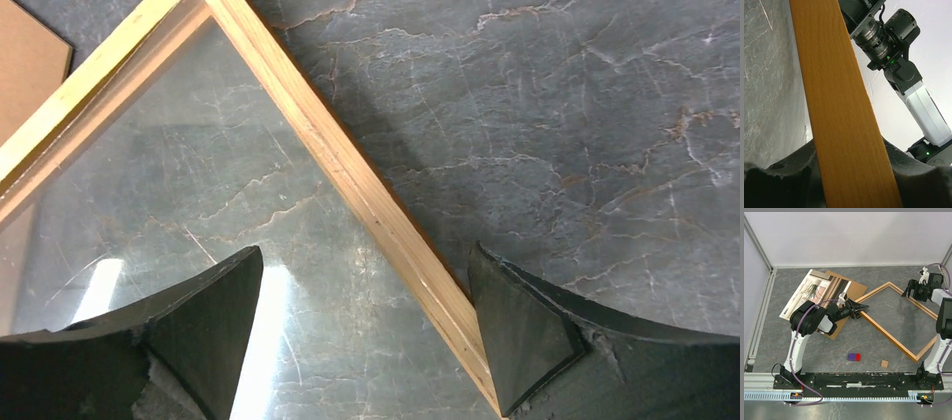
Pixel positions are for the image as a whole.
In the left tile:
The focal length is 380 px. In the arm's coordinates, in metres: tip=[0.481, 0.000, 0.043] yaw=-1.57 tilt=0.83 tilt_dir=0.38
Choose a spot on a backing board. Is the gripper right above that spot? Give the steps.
Backing board: at (26, 61)
Spot straight below the gripper: (382, 242)
Gap right in the image ≈ -0.269 m
Gap up in the image ≈ 0.105 m
Image right, in the arm's axes = (cos(yaw), sin(yaw)) = (cos(-1.57), sin(-1.57)) = (0.001, -1.000)
Image up, in the arm's axes = (-sin(yaw), cos(yaw)) = (1.000, 0.001)
Move = gap right · image right + gap up · image up = -0.269 · (0.001, -1.000) + 0.105 · (1.000, 0.001) = (0.105, 0.269) m
Goal = tip + move = (0.481, 0.000) + (0.105, 0.269) = (0.586, 0.269) m
Length of the move = √(0.105² + 0.269²) = 0.289 m
Lined up (within 0.02 m)? 0.289 ≥ 0.02, so no
